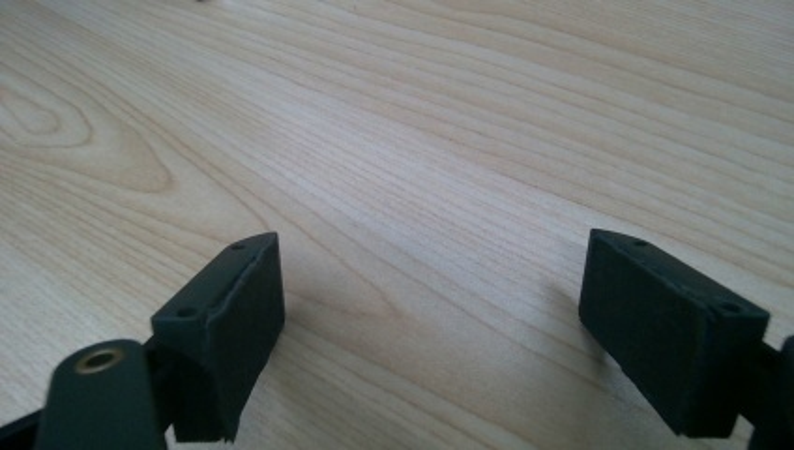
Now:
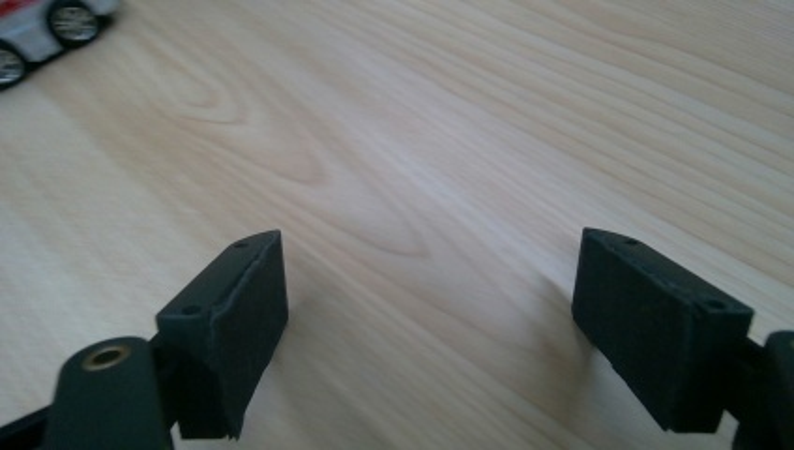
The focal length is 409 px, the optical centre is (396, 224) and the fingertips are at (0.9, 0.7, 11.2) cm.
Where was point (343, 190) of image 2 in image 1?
[193, 194]
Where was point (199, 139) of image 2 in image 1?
[42, 166]
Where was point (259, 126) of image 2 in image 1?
[107, 145]
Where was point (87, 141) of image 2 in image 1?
out of view
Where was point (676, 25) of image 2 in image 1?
out of view
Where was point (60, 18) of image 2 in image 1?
out of view
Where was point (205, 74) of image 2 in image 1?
[48, 100]
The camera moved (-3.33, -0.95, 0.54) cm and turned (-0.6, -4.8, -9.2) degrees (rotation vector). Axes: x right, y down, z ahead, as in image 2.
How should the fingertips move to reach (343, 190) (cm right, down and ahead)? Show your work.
Same point in image 1: (193, 194)
Lens distortion: small
Without the rotation = (193, 194) rotated by (0.6, 4.8, 9.2) degrees = (241, 163)
Disparity in x = 241 − 343 = -102 px
Pixels from centre = 241 − 396 = -155 px
Depth = (focal length × move right − pixels from centre × move ahead) / disparity = (409 × (-3.33) − (-155) × 0.54) / (-102) = (-1361.97 − (-83.7)) / (-102) = -1278.27 / (-102) = 12.5 cm
Right of the camera = (x − centre x) × depth / focal length = (343 − 396) × 12.5 / 409 = -1.6 cm
Down from the camera = (y − centre y) × depth / focal length = (190 − 224) × 12.5 / 409 = -1.0 cm
Offset = (right, down, depth) − fingertips = (-1.6, -1.0, 12.5) − (0.9, 0.7, 11.2) = (-2.5, -1.7, 1.3) cm
Between the fingers? no
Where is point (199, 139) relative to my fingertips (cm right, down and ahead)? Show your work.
Same point in image 1: (42, 166)
Lens distortion: small
Without the rotation = (42, 166) rotated by (0.6, 4.8, 9.2) degrees = (110, 116)
Disparity in x = 110 − 199 = -89 px
Pixels from centre = 110 − 396 = -286 px
Depth = (focal length × move right − pixels from centre × move ahead) / disparity = (409 × (-3.33) − (-286) × 0.54) / (-89) = (-1361.97 − (-154.44)) / (-89) = -1207.53 / (-89) = 13.6 cm
Right of the camera = (x − centre x) × depth / focal length = (199 − 396) × 13.6 / 409 = -6.6 cm
Down from the camera = (y − centre y) × depth / focal length = (139 − 224) × 13.6 / 409 = -2.8 cm
Offset = (right, down, depth) − fingertips = (-6.6, -2.8, 13.6) − (0.9, 0.7, 11.2) = (-7.5, -3.5, 2.4) cm
Between the fingers? no
